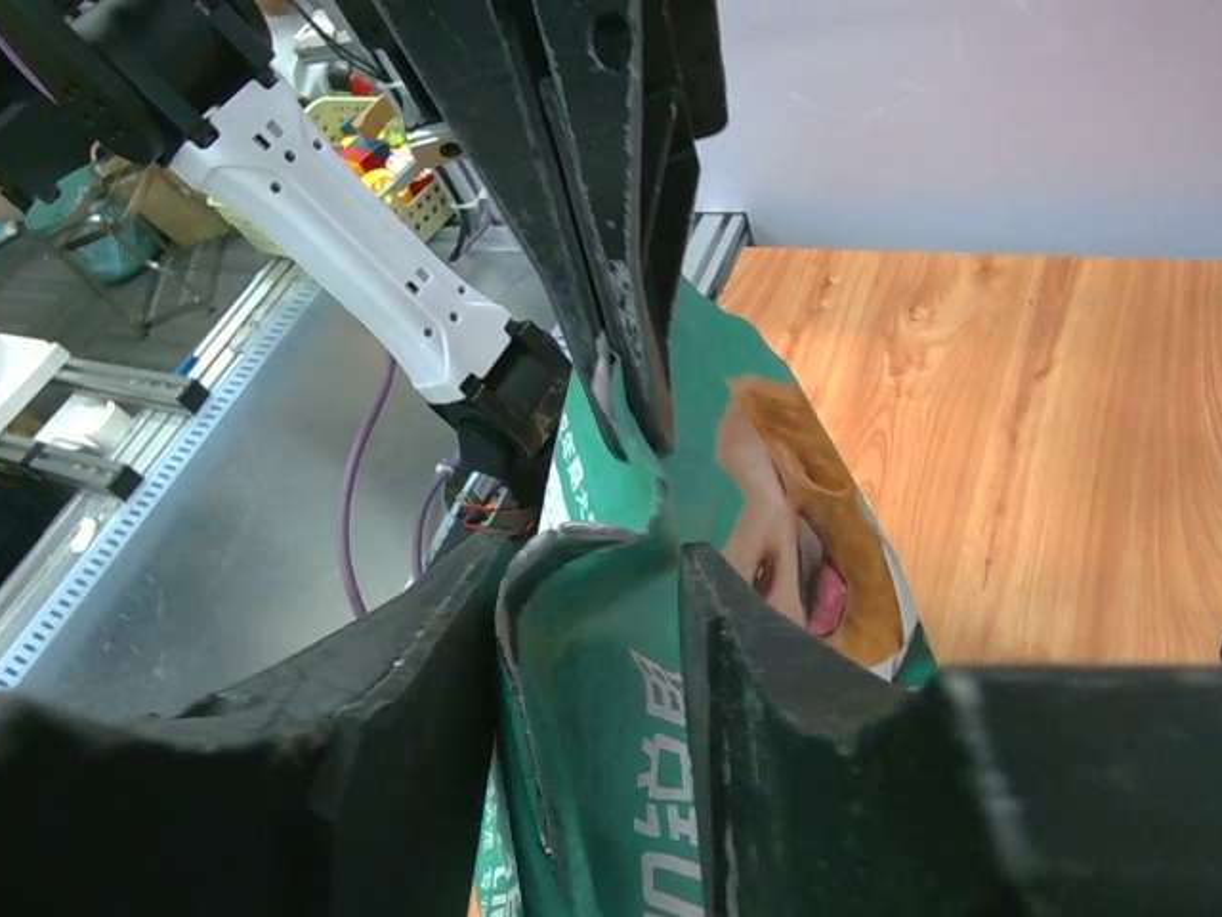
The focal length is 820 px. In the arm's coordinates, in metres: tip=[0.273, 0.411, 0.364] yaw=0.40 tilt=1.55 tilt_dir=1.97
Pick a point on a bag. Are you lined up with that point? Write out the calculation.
Bag: at (558, 822)
Going straight down, the gripper lands at: (810, 901)
Error right in the picture ~ -0.007 m
Error up in the picture ~ -0.044 m (measured in the arm's xy plane; from this camera angle, the point appears above the landing spot)
Picture right, in the arm's axes = (cos(yaw), sin(yaw)) = (cos(0.40), sin(0.40)) = (0.921, 0.389)
Picture up, in the arm's axes = (-sin(yaw), cos(yaw)) = (-0.389, 0.921)
Move = error right * picture right + error up * picture up = -0.007 * (0.921, 0.389) + (-0.044) * (-0.389, 0.921) = (0.011, -0.043) m
New position = tip + move = (0.273, 0.411) + (0.011, -0.043) = (0.284, 0.368) m
Distance to move = sqrt(0.011**2 + (-0.043)**2) = 0.044 m
Lined up (within 0.02 m)? 0.044 >= 0.02, so no
